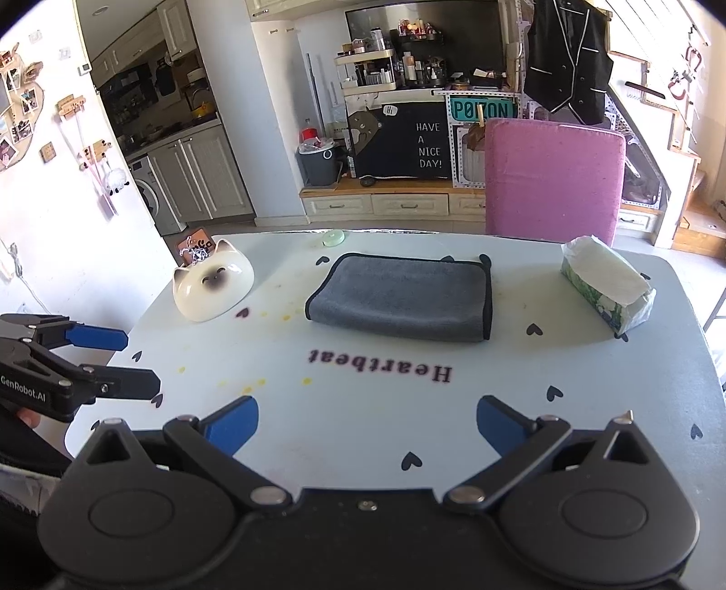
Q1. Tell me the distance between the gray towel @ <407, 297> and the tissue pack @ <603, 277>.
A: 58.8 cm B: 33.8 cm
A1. B

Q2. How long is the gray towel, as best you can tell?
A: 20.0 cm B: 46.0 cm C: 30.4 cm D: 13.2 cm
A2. C

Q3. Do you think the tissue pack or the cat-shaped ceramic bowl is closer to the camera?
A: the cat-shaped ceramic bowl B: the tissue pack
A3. B

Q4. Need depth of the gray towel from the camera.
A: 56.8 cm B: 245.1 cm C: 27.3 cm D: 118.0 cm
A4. A

